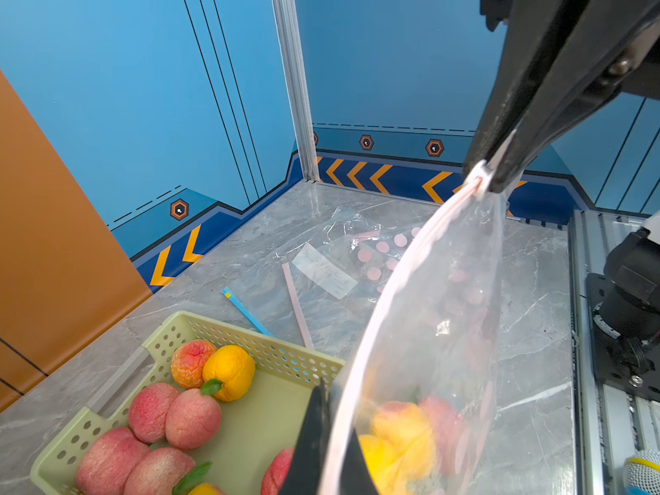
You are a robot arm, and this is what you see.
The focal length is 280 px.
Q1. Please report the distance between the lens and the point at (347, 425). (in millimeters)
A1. 73 millimeters

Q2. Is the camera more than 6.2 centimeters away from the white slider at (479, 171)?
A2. yes

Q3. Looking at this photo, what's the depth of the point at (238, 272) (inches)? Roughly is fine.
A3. 24 inches

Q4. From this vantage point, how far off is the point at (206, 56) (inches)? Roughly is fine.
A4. 24 inches

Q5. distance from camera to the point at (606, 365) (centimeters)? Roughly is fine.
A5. 37 centimeters

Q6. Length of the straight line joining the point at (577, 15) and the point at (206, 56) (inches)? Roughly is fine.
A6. 27 inches

